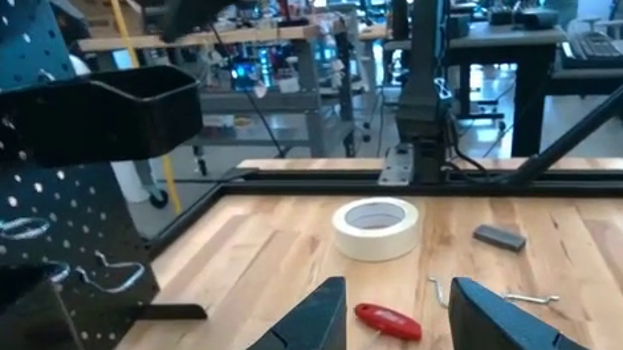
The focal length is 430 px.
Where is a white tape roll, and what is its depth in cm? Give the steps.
Position in the image: (375, 222)
Edge pixels: (334, 229), (418, 229)
Span in pixels = 418 - 334 = 84 px
True span ≈ 10.8 cm
Distance = focal length × true span / span in pixels = 430 × 10.8 / 84 = 55.3 cm
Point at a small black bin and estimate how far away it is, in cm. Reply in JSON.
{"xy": [11, 344], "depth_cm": 19.9}
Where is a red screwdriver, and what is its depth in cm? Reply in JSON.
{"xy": [387, 321], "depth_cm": 42.8}
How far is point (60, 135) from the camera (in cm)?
28.9
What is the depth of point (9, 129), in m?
0.307
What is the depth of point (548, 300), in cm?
45.9
